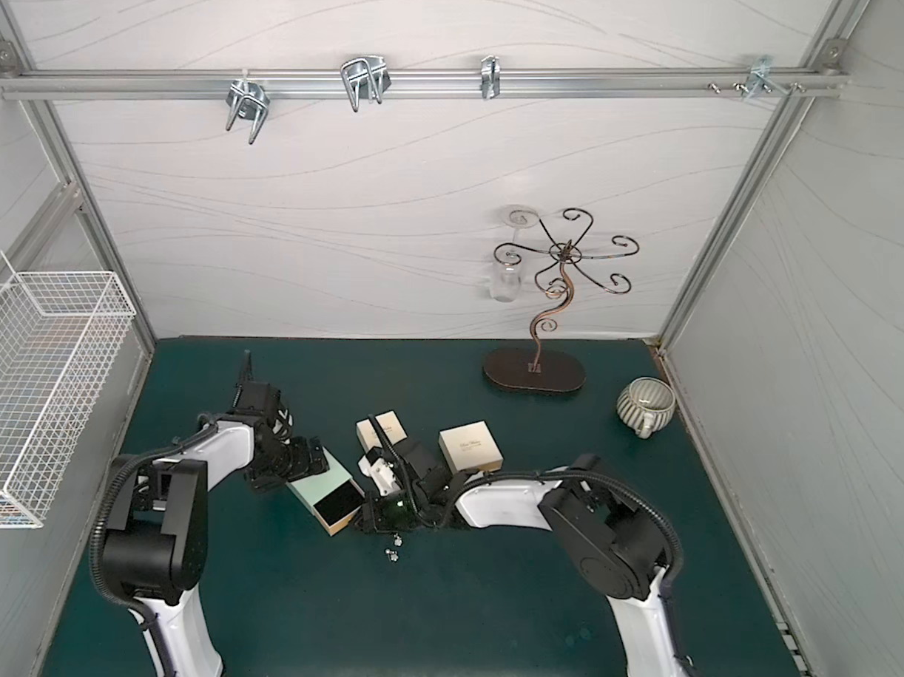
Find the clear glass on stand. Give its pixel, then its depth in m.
(506, 270), 1.054 m
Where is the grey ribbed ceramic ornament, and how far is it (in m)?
(648, 403), 1.109 m
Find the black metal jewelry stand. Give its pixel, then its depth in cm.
(558, 372), 117.3 cm
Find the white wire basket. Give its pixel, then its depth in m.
(43, 352), 0.772 m
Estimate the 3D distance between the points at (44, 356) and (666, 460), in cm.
108.3
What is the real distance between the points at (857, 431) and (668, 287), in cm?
48.7
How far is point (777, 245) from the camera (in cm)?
93.9
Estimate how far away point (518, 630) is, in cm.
84.4
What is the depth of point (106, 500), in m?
0.451
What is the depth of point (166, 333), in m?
1.251
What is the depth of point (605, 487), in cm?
57.6
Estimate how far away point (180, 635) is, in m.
0.567
